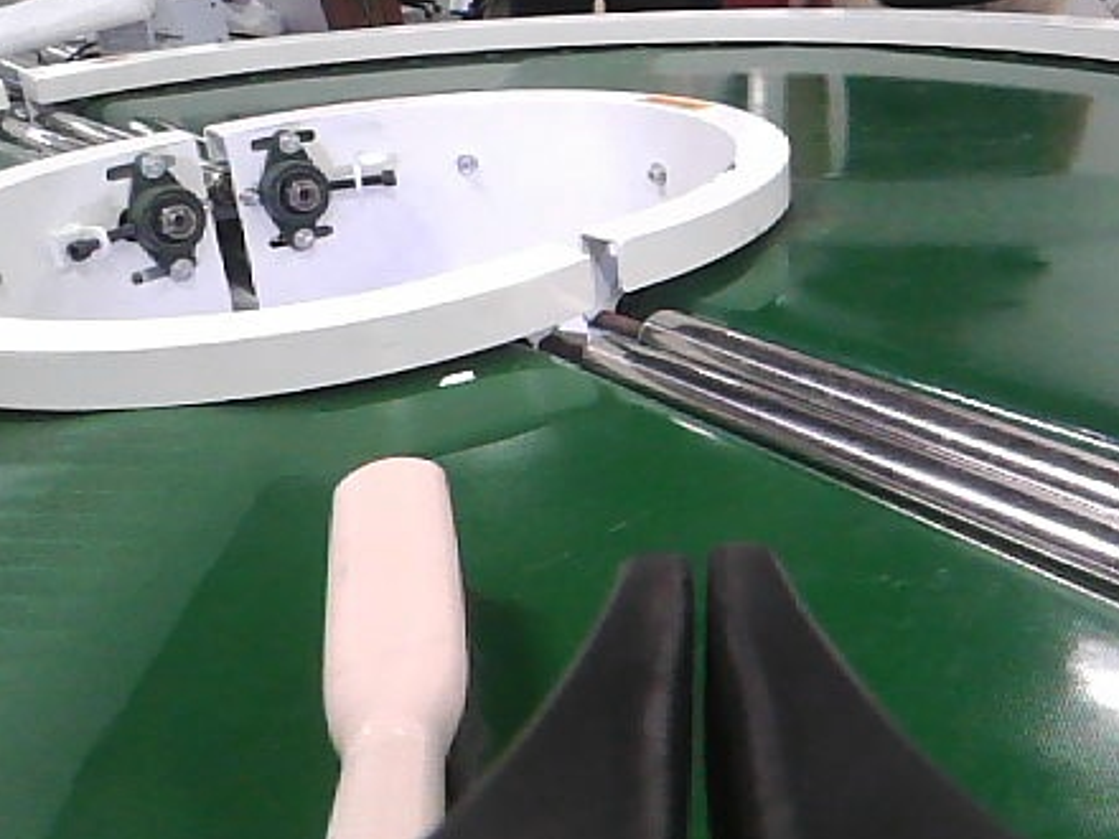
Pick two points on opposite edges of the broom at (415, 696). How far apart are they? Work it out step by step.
Physical size ≈ 3.8 cm
Opposite edges: (323, 691), (467, 699)
Size in pixels = √((467 - 323)² + (699 - 691)²) = 144 px
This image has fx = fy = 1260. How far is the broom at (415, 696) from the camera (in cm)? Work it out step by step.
Distance = focal length × physical size / size in pixels = 1260 × 3.8 / 144 = 33.2 cm
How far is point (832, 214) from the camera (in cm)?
88.2
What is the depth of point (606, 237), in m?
0.718
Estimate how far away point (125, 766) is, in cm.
38.1
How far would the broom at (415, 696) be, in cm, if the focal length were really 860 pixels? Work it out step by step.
Distance = focal length × physical size / size in pixels = 860 × 3.8 / 144 = 22.7 cm
